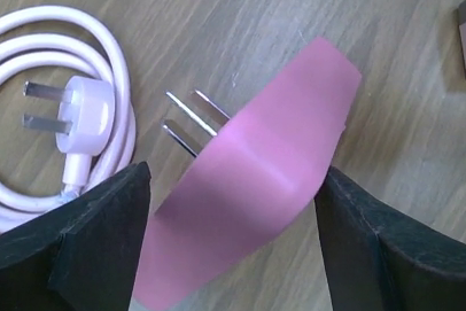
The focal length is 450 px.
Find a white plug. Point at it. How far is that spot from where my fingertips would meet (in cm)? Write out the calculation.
Where the fingertips would meet: pixel (231, 172), depth ≈ 14.9 cm
White plug: pixel (80, 127), depth ≈ 19.8 cm
Ahead = object depth - fingertip depth = 19.8 - 14.9 = 4.9 cm
Right of the fingertips ≈ -6.8 cm
Down from the fingertips ≈ -1.4 cm
Total distance = sqrt(ahead^2 + right^2 + down^2) = sqrt(4.9^2 + (-6.8)^2 + (-1.4)^2) = 8.5 cm
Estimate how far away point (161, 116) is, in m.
0.23
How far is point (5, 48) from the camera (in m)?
0.22
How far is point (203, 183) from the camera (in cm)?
12.5
